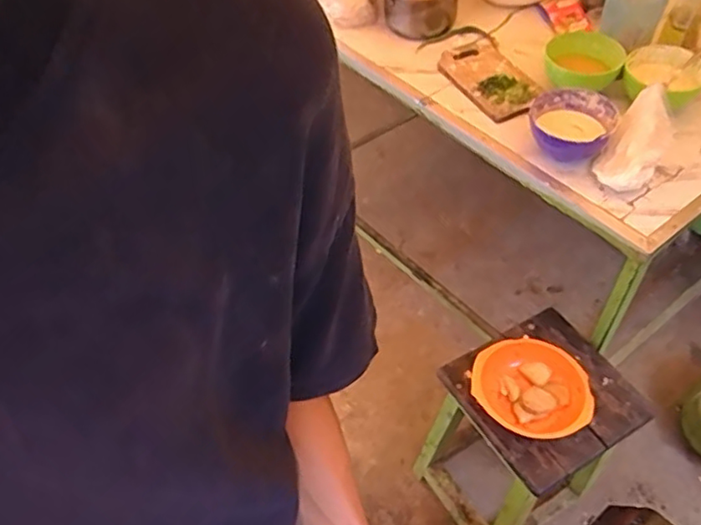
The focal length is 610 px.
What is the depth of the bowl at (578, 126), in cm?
109.8
